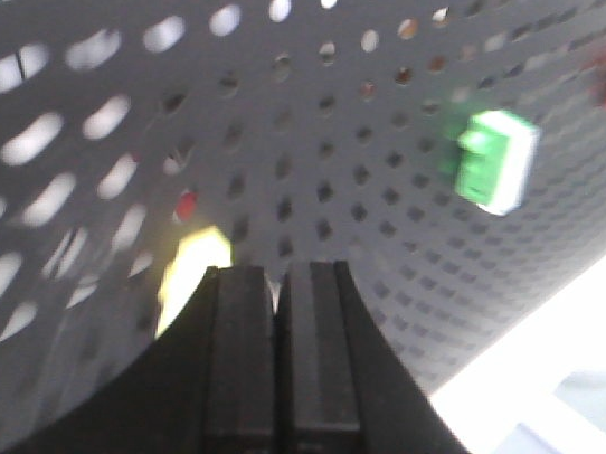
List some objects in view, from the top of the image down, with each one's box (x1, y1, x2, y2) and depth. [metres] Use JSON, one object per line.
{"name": "green box", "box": [455, 111, 540, 215], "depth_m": 0.201}
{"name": "red object", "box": [173, 190, 198, 223], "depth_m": 0.146}
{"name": "yellow object", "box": [155, 227, 231, 338], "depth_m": 0.152}

